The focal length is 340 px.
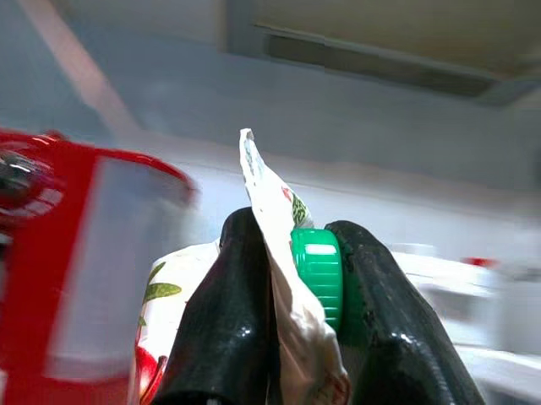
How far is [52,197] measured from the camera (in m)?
0.33

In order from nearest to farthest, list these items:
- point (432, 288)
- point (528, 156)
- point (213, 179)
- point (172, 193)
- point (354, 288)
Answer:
point (354, 288) → point (432, 288) → point (172, 193) → point (213, 179) → point (528, 156)

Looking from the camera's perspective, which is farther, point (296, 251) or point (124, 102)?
point (124, 102)

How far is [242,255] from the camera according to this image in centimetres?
6.6

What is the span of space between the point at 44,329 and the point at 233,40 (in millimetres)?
505

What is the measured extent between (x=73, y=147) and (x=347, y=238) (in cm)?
34.9

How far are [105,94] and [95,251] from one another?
37.3 centimetres

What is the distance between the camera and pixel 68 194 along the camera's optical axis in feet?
1.10

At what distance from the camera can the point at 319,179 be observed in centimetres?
59.9

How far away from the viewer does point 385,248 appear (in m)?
0.07

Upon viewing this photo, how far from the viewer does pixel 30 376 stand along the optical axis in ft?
0.98

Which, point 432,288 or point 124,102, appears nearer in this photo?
point 432,288

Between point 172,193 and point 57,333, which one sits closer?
point 57,333

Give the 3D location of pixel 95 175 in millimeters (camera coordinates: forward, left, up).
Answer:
(343, 175, 23)

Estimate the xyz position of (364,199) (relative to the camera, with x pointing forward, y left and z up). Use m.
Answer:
(0.604, -0.167, -0.002)

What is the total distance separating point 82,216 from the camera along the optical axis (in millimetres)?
333

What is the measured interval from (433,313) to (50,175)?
1.212 feet

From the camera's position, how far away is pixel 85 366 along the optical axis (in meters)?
0.31

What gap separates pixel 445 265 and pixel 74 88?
2.059 feet

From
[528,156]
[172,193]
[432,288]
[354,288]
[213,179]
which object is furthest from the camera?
[528,156]

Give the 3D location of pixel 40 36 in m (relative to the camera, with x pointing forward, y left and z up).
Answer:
(0.605, 0.405, 0.286)

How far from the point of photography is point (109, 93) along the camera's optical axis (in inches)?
23.52

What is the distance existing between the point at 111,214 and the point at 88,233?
0.088ft
